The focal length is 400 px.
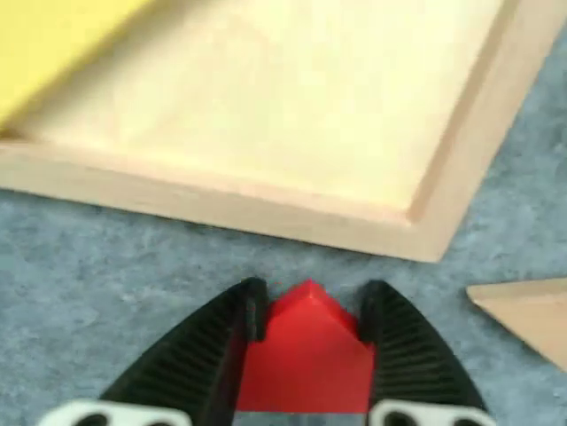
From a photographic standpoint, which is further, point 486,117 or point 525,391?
point 525,391

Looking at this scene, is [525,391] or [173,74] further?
[525,391]

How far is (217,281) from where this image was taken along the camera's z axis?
0.114m

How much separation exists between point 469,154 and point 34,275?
0.117 m

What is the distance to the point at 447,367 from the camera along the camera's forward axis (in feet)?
0.281

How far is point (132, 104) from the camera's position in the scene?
0.286ft

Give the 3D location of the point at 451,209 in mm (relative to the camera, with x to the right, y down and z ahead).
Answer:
(38, -1, 95)

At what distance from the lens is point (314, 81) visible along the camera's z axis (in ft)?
0.281

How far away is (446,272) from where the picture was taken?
0.114 metres

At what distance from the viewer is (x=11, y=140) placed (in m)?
0.088

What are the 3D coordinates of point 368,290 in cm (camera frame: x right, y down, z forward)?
(2.1, 2.2, 11.3)

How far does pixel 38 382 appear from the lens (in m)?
0.133

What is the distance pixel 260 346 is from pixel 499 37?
9.4cm

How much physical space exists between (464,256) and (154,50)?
0.093m

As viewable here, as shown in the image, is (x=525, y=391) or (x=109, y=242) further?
(x=525, y=391)

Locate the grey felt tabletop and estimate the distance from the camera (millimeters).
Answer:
(79, 267), 110 millimeters

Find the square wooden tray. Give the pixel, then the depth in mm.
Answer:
[221, 213], 94 mm

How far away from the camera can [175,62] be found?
0.273ft
